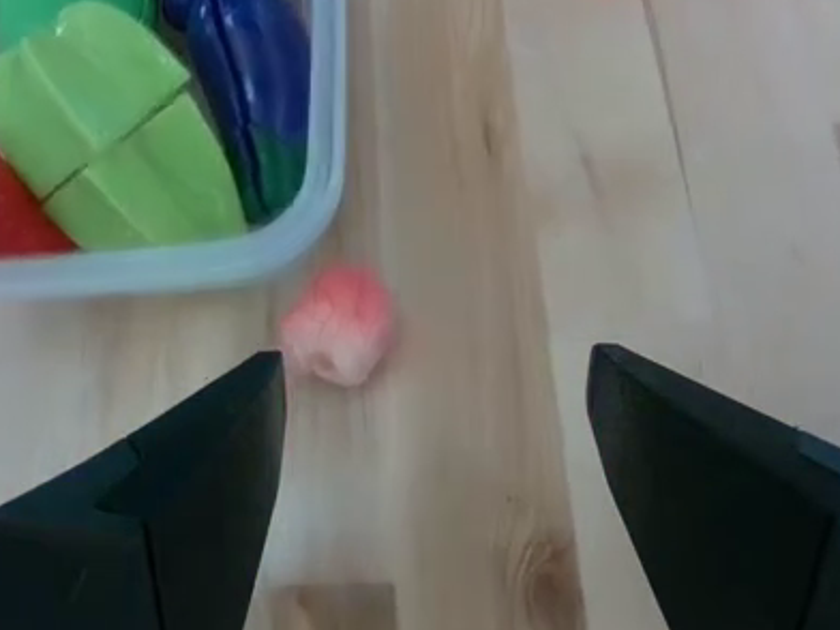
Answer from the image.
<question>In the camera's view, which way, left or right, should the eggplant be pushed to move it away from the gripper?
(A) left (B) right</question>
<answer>(A)</answer>
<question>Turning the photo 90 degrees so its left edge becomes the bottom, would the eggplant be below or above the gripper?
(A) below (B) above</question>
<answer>(A)</answer>
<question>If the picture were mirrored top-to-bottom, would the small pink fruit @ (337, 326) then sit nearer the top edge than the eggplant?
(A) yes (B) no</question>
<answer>(A)</answer>
